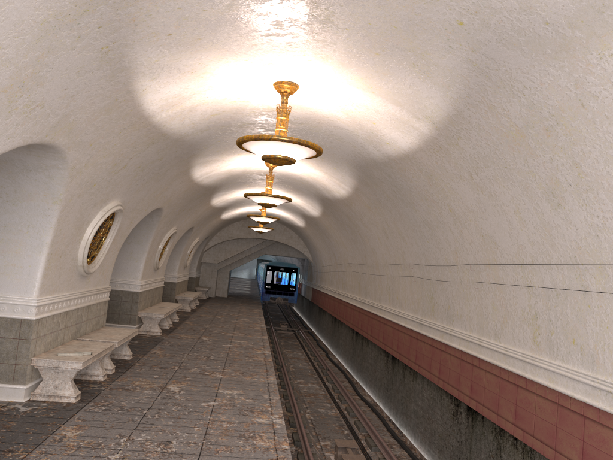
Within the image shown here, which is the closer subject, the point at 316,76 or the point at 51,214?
the point at 316,76

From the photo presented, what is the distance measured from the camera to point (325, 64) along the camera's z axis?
543 cm

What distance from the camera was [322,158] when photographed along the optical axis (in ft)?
31.3

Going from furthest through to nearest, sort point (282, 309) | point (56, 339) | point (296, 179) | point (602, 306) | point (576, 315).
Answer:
point (282, 309)
point (296, 179)
point (56, 339)
point (576, 315)
point (602, 306)

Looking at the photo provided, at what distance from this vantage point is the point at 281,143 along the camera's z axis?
5.77m

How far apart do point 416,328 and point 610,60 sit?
22.6 ft

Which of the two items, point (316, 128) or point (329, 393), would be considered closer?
point (316, 128)

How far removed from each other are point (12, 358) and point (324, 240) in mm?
13212

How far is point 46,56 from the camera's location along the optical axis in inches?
153

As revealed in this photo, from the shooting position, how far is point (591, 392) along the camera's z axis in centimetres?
461

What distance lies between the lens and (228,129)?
8.09 meters

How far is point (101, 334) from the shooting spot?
28.5 feet

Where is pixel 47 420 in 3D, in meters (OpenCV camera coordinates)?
(-2.81, 2.06, 5.75)

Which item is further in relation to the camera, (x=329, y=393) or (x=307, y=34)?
(x=329, y=393)

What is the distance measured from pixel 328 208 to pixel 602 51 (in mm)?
10860

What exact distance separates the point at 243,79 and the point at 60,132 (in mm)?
2043

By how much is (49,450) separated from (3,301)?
2246 millimetres

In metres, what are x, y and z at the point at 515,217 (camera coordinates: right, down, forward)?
(2.16, -0.13, 5.50)

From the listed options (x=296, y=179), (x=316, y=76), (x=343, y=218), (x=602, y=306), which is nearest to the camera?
(x=602, y=306)

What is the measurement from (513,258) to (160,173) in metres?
5.72

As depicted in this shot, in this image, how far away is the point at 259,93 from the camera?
21.5ft

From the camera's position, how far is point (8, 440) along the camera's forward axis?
16.6 ft

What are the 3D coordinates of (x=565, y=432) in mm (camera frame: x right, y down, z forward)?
(2410, 1886, 4941)
